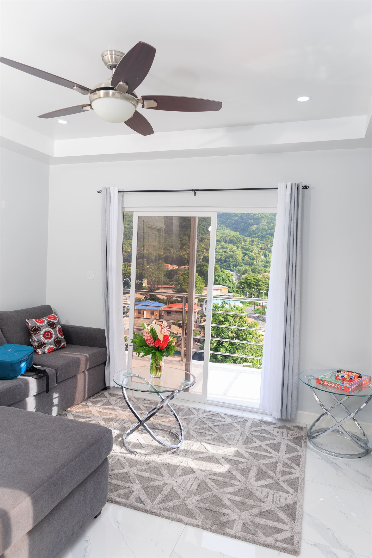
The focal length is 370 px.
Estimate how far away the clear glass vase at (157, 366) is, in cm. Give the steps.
Edges: (157, 357), (156, 378)
Real span ≈ 17.6 cm
Span in pixels = √((157 − 156)² + (378 − 357)²) = 21 px
Distance from the camera = focal length × real span / span in pixels = 370 × 17.6 / 21 = 310.1 cm
